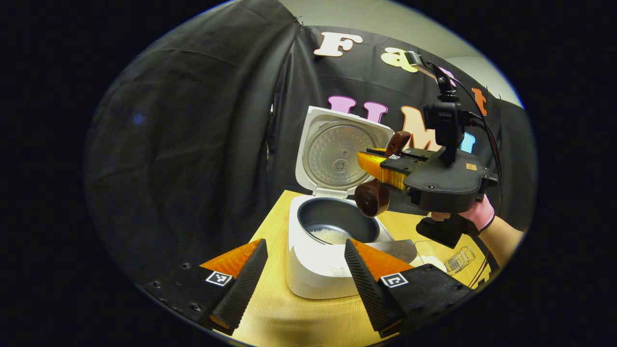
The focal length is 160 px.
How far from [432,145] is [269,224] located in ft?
2.84

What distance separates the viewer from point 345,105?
68.6 cm

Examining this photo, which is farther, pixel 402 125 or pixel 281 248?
pixel 402 125

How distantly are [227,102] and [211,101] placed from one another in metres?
0.08

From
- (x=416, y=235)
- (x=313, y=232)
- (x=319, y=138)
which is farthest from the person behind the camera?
(x=416, y=235)

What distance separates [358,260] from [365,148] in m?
0.32

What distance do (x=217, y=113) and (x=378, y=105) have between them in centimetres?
71.0

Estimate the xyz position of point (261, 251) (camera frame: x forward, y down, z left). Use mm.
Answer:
(120, 77, 44)

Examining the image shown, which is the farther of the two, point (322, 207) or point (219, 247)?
point (219, 247)

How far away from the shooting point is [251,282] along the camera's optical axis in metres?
0.08

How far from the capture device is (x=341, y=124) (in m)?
0.32

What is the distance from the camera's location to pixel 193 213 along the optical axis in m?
0.46

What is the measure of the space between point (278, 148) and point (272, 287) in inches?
26.46

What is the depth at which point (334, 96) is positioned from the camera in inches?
26.92

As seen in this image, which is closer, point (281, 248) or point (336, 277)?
point (336, 277)

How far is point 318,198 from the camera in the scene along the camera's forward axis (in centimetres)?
39.1

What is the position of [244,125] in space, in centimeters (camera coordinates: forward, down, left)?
(59.8, -25.5, 28.4)

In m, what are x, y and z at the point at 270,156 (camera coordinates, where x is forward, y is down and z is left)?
(0.786, -0.122, 0.208)

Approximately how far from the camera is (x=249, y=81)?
50.2 cm

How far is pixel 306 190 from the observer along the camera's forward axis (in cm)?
80.0

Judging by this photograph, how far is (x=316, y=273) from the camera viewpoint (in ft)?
0.49

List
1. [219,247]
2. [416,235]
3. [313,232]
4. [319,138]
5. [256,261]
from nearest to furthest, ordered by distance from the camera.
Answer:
1. [256,261]
2. [319,138]
3. [313,232]
4. [416,235]
5. [219,247]
